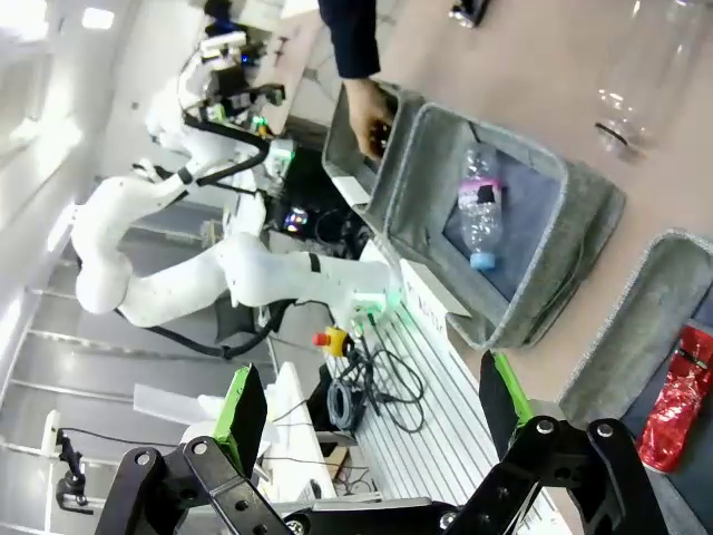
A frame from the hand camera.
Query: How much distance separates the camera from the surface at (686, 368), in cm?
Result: Looks like 24.8 centimetres.
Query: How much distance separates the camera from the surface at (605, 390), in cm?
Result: Looks like 33.9 centimetres.
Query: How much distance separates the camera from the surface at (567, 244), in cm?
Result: Looks like 36.0 centimetres.
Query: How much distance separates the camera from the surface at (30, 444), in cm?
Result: Looks like 208.5 centimetres.
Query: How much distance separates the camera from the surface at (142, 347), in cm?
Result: Looks like 355.1 centimetres.
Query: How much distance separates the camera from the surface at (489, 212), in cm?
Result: Looks like 51.4 centimetres.
